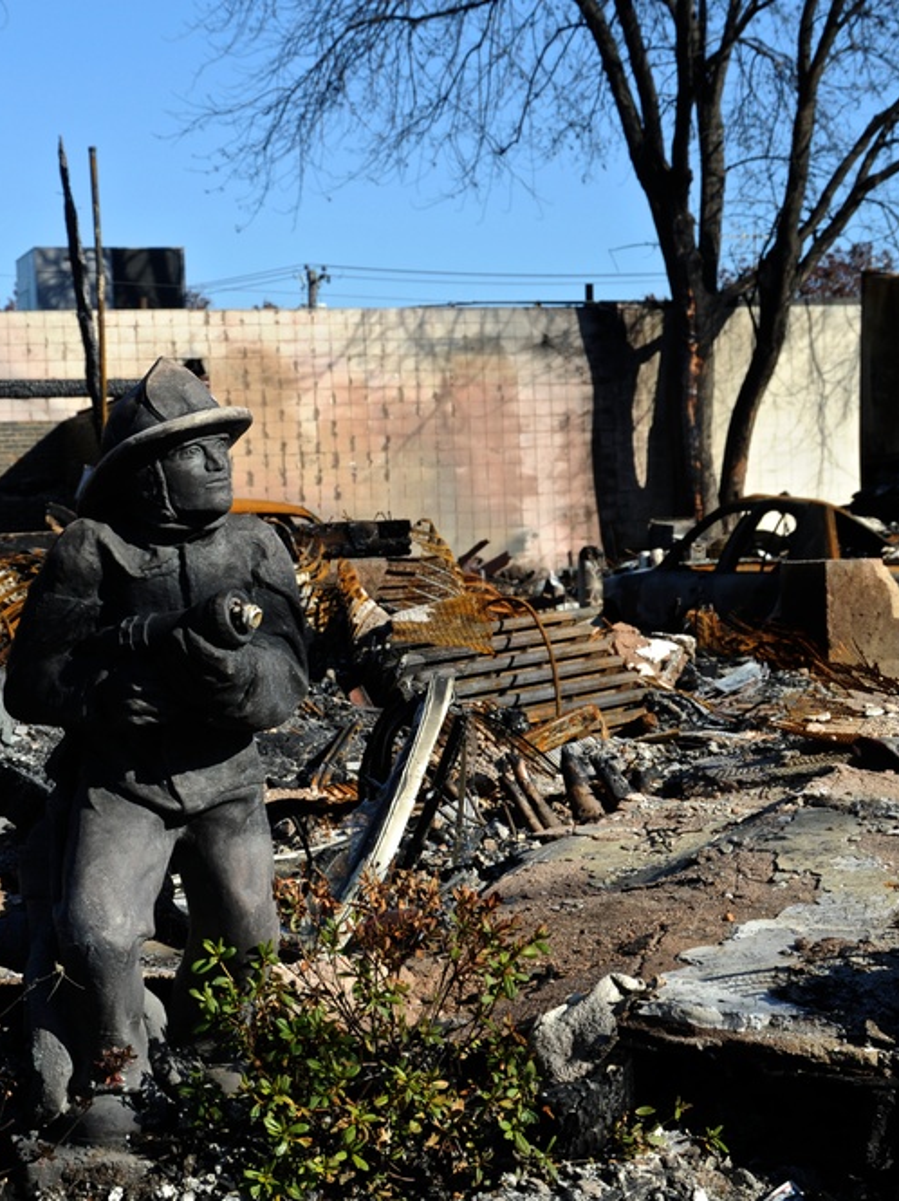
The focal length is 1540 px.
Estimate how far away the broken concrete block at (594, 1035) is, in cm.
359.4
